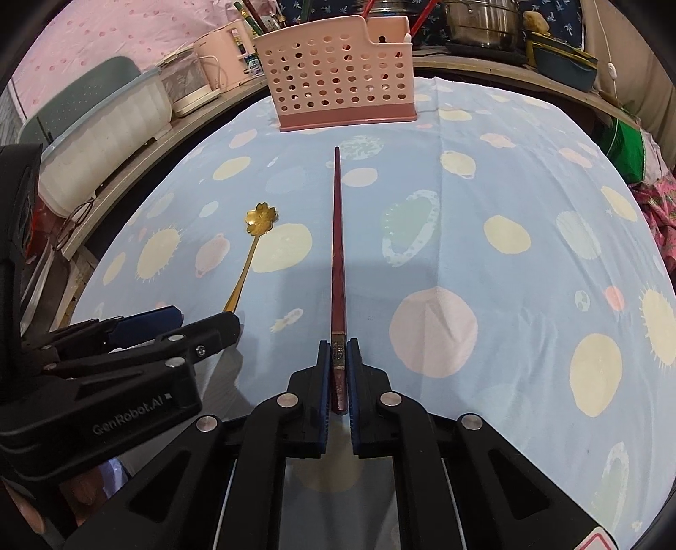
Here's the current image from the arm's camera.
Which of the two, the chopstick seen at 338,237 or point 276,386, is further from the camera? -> the chopstick seen at 338,237
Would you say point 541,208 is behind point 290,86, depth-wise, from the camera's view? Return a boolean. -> false
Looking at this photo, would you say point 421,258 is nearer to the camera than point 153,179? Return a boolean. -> true
